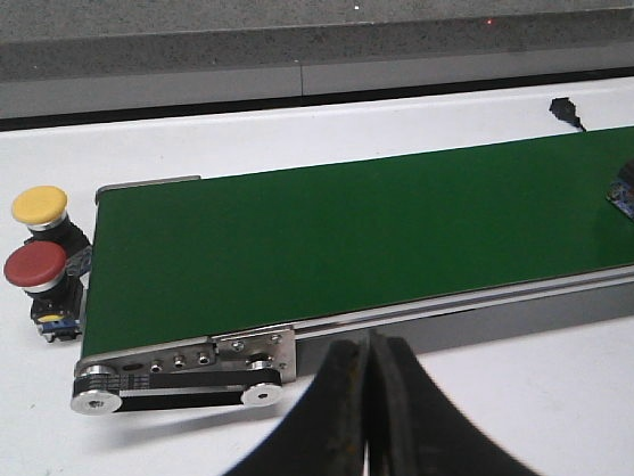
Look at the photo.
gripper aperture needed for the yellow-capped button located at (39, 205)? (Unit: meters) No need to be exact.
0.04 m
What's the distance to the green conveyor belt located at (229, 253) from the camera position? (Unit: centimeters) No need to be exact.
40 cm
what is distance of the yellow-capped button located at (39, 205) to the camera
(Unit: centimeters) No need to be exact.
42 cm
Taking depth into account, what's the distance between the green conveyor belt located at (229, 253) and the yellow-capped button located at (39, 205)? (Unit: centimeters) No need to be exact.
15 cm
